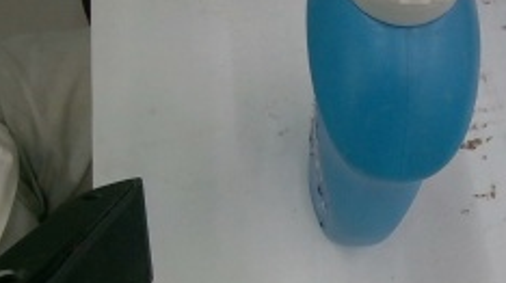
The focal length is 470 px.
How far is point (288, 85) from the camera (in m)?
0.315
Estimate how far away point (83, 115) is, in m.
0.458
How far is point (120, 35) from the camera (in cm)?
32.8
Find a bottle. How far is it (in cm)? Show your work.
Pixel: (392, 27)
Edges: (312, 79), (476, 79)
Apparent span = 476 - 312 = 164 px
Actual span: about 4.8 cm
Depth = focal length * actual span / apparent span = 470 * 4.8 / 164 = 13.8 cm
